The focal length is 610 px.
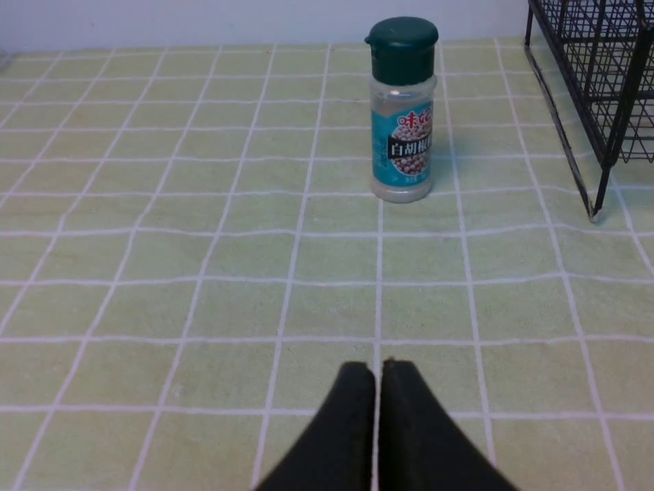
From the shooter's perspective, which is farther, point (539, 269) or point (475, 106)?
point (475, 106)

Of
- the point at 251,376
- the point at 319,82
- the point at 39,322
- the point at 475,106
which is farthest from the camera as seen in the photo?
the point at 319,82

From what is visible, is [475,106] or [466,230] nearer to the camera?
[466,230]

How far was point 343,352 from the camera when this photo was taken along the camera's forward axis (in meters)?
0.297

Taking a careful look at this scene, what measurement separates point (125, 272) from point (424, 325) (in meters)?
0.169

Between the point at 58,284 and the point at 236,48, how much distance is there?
11.98 inches

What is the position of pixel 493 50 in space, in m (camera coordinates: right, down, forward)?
(0.145, -0.170, 0.530)

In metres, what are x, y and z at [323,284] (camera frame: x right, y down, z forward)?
(-0.002, 0.021, 0.334)

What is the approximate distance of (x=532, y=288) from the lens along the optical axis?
318 millimetres

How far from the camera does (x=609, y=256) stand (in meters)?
0.331

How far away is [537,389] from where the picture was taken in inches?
10.70

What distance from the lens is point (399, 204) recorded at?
1.252 ft

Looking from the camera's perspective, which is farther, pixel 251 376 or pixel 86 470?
pixel 251 376

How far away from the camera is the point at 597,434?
0.830 ft

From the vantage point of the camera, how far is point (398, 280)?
331 mm

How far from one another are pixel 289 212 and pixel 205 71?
218 millimetres

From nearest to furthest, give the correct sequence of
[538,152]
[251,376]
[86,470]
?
[86,470] → [251,376] → [538,152]

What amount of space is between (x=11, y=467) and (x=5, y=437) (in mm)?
17

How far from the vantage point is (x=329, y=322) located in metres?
0.312

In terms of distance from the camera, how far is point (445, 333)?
11.85 inches

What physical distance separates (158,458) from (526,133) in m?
0.319

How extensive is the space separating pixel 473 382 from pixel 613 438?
6.2cm

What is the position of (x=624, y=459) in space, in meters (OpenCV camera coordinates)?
(0.121, 0.087, 0.244)
